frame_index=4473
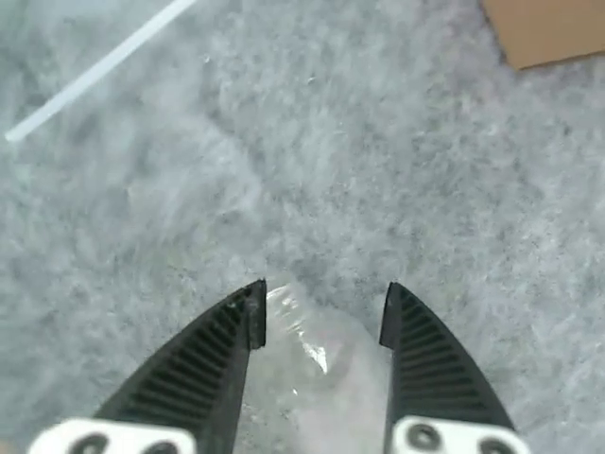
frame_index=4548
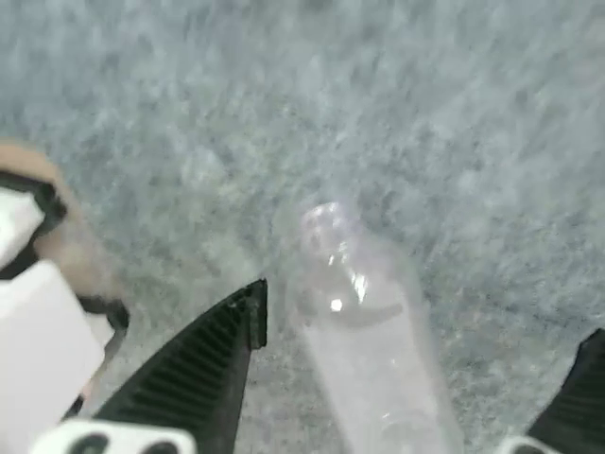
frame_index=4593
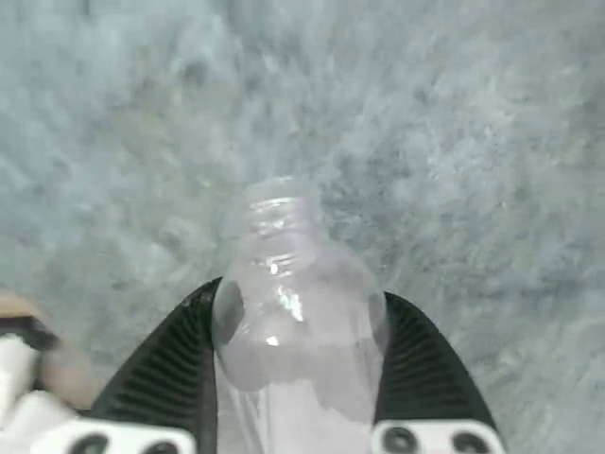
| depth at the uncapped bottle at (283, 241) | 125 millimetres. |
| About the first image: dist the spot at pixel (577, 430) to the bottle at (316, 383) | 141 millimetres. |
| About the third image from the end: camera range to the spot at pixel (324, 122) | 153 millimetres. |
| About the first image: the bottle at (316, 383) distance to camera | 171 millimetres. |
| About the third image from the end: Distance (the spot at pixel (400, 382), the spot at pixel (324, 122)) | 95 millimetres. |
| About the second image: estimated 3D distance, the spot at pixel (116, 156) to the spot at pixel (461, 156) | 118 millimetres. |
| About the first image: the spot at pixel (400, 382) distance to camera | 92 millimetres. |
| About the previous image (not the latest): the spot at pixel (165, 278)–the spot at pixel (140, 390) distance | 89 millimetres. |
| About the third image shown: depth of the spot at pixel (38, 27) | 112 millimetres. |
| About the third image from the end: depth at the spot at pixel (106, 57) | 131 millimetres. |
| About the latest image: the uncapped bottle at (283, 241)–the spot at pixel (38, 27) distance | 86 millimetres. |
